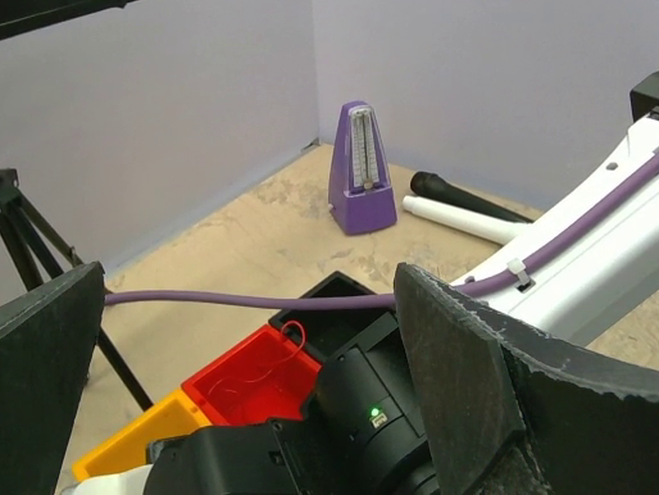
### What's the distance from the claw tips to the yellow bin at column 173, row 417? In centimetres, please.
approximately 42.2 cm

